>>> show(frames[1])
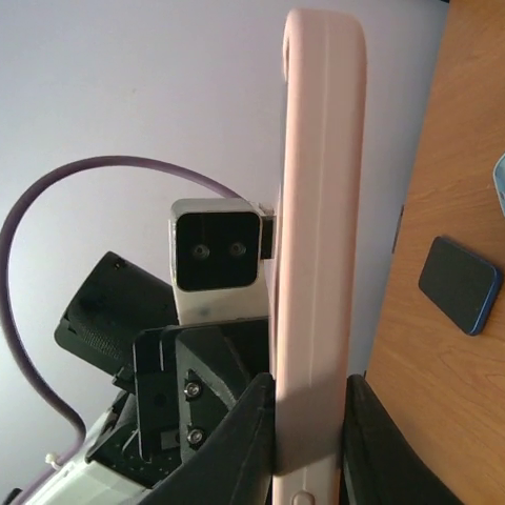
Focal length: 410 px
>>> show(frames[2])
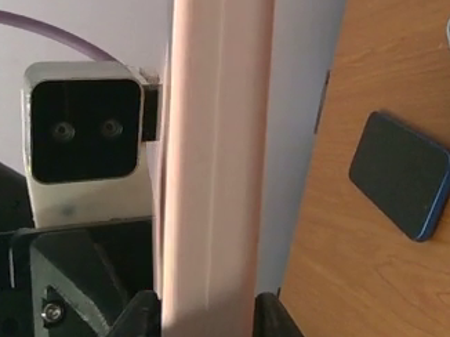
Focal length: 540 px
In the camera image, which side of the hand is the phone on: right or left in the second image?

Right.

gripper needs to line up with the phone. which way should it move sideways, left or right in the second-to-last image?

Right.

